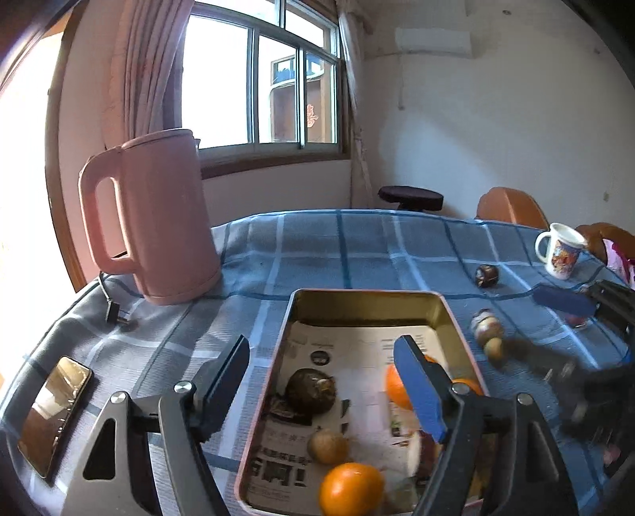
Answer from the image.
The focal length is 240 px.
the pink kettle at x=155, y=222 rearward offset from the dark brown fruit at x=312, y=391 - 9.1 cm
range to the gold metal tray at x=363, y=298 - 23.9 cm
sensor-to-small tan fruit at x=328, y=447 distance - 11.8 cm
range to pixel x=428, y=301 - 23.0 cm
